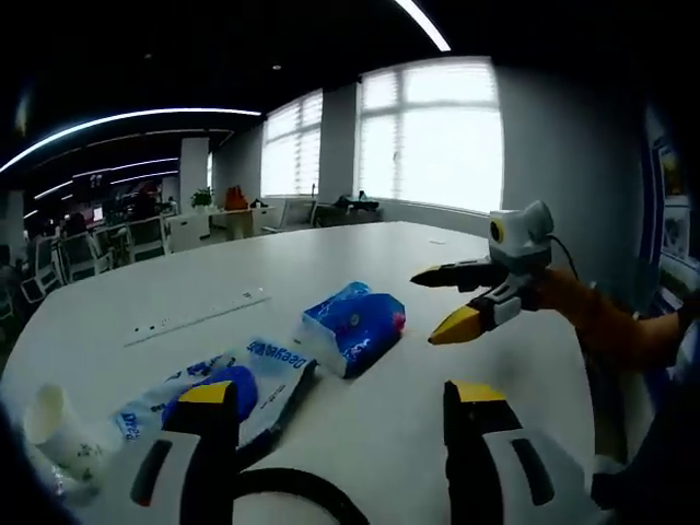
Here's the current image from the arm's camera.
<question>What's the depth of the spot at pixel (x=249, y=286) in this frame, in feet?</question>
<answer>1.6 feet</answer>
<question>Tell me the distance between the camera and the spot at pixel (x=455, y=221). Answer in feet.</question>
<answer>6.4 feet</answer>
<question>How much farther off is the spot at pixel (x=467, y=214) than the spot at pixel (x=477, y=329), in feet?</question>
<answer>5.5 feet</answer>
